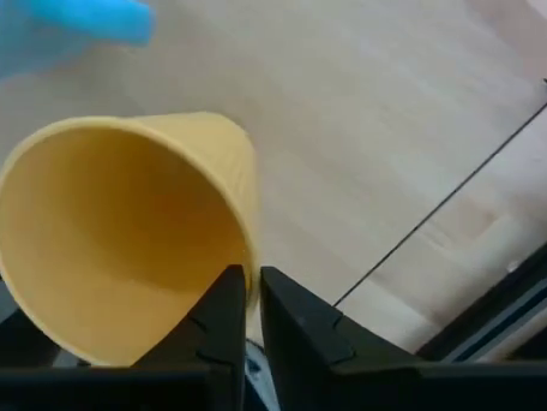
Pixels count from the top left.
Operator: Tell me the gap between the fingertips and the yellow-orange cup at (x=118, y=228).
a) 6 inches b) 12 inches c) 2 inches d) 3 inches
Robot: d
